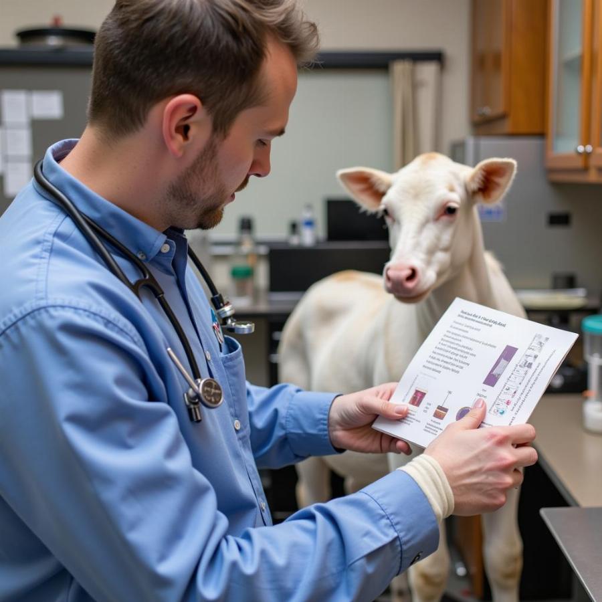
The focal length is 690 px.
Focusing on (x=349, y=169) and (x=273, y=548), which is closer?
(x=273, y=548)

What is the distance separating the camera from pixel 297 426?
1.16 meters

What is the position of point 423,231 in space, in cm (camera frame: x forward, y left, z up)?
(143, -25, 14)

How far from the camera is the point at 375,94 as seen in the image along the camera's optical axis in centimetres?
368

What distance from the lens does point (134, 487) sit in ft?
2.18

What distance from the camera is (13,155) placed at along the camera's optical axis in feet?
11.5

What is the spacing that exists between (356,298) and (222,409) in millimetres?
1236

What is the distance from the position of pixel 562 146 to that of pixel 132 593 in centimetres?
236

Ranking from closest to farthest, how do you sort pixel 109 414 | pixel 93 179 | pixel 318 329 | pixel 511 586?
pixel 109 414 < pixel 93 179 < pixel 511 586 < pixel 318 329

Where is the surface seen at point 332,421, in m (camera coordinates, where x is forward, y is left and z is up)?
(1.14, -0.05, -0.20)

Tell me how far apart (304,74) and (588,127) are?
1.79 metres

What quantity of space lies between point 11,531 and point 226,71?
553mm

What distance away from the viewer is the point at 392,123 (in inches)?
145

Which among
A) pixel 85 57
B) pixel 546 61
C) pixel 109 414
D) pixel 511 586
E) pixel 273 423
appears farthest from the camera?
pixel 85 57

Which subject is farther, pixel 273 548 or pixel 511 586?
pixel 511 586

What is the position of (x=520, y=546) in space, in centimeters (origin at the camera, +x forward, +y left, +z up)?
(160, -51, -57)

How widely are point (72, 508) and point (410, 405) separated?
21.0 inches

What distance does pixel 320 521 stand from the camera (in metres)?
0.78

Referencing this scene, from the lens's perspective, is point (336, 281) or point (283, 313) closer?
point (336, 281)

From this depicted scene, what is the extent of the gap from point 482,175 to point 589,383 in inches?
28.4

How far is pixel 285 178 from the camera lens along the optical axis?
3.75 metres

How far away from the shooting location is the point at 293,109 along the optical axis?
12.1 feet

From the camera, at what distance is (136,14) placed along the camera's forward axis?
0.76m
